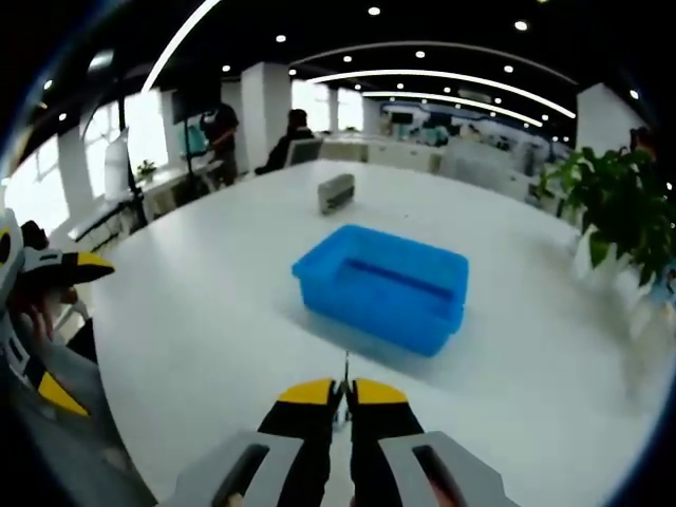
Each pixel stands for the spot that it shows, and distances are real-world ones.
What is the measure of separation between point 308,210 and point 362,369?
387 millimetres

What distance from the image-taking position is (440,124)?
3.776 metres

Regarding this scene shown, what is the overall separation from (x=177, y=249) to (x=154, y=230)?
0.229 m

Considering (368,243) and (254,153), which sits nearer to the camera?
(368,243)

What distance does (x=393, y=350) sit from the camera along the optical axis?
20.3 cm

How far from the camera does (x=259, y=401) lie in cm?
15.8

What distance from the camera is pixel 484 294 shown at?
10.29 inches

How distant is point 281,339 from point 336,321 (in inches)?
2.41

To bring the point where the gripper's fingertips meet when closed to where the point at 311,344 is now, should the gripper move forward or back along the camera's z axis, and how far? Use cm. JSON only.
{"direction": "forward", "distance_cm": 8.5}

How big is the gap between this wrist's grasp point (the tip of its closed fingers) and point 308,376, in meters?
0.074

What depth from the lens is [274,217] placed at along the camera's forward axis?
1.529 ft

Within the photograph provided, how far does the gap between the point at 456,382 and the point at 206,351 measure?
0.252m

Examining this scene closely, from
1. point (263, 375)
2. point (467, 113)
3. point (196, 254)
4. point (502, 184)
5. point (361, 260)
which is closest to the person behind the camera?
point (263, 375)

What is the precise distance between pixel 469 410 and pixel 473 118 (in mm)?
5388

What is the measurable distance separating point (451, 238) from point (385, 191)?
0.293 metres

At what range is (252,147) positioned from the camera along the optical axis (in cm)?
330.9

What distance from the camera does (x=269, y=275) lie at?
30.0 cm

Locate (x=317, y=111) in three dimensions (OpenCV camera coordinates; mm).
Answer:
(-557, -3689, 4262)

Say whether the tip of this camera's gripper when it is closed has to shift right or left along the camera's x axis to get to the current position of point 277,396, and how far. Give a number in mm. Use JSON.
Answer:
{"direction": "left", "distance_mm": 59}

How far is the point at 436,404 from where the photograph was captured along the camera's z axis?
6.06 inches

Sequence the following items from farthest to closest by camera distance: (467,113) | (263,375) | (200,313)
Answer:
(467,113) → (200,313) → (263,375)

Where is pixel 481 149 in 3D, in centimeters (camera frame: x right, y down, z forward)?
(94.1, -80.6, 112.8)

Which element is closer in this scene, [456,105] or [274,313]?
[274,313]

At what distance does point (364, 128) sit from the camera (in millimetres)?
4843

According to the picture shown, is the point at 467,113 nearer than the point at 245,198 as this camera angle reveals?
No

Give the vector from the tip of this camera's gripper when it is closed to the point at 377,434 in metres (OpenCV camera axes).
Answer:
(0.007, -0.009, -0.069)

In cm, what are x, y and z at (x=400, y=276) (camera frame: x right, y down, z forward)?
(7.8, 0.9, 28.7)
